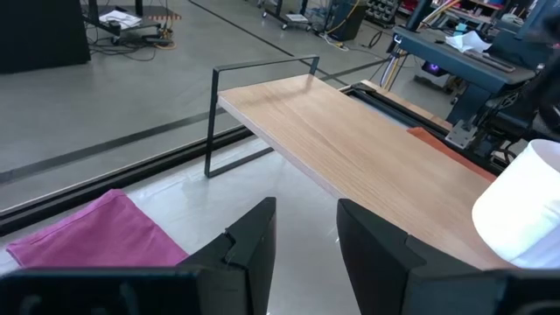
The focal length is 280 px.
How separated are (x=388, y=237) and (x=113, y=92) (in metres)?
2.327

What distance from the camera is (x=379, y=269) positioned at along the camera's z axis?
71 mm

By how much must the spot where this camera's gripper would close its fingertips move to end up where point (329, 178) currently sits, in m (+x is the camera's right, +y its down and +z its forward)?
(0.038, -0.001, 0.181)

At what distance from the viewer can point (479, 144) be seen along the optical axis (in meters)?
0.682

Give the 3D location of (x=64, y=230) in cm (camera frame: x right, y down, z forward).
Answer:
(-23.9, 7.7, 30.7)

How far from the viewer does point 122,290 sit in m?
0.035

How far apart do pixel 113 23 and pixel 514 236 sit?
3076 mm

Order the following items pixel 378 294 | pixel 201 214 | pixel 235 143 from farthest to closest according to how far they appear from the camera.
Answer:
pixel 235 143 → pixel 201 214 → pixel 378 294

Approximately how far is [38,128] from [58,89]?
43.9 cm

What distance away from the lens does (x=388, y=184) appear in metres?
0.303

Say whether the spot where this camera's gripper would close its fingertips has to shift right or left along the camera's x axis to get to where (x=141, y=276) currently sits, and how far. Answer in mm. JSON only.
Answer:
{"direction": "left", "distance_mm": 27}

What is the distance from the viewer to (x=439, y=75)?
3387mm

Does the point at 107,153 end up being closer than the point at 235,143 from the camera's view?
No

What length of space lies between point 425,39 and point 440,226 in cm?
100.3

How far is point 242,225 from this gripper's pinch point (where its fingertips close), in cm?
3.7

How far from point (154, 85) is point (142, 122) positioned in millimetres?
495

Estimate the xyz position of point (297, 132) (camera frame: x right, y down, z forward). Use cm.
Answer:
(1.7, -3.3, 33.8)

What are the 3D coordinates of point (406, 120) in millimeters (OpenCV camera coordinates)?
(355, -115, 810)

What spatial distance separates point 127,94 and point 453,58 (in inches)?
78.13

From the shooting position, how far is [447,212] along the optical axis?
0.288 m

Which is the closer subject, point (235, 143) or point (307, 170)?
point (307, 170)

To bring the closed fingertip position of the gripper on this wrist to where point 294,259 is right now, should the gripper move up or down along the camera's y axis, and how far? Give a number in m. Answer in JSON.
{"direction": "down", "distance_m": 0.116}

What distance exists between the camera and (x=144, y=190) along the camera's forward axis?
1.391 feet

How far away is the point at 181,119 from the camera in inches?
73.87

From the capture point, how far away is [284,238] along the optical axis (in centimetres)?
41.1

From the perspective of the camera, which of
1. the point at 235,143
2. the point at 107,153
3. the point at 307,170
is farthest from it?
the point at 107,153

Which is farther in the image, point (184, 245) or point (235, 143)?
point (235, 143)
